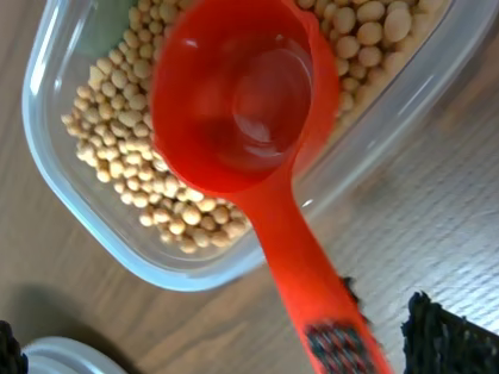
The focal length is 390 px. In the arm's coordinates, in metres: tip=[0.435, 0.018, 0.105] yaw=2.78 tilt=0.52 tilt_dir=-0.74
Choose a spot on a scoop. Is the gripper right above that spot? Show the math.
Scoop: at (245, 91)
Where the gripper would land: (310, 233)
Gap right in the image: about -0.017 m
Gap up in the image: about 0.066 m
Image right, in the arm's axes = (cos(yaw), sin(yaw)) = (cos(2.78), sin(2.78)) = (-0.935, 0.354)
Image up, in the arm's axes = (-sin(yaw), cos(yaw)) = (-0.354, -0.935)
Move = gap right * image right + gap up * image up = -0.017 * (-0.935, 0.354) + 0.066 * (-0.354, -0.935) = (-0.007, -0.068) m
Target = tip + move = (0.435, 0.018) + (-0.007, -0.068) = (0.428, -0.050) m
Distance to move = sqrt((-0.007)^2 + (-0.068)^2) = 0.068 m
Lined up (within 0.02 m)? 0.068 >= 0.02, so no
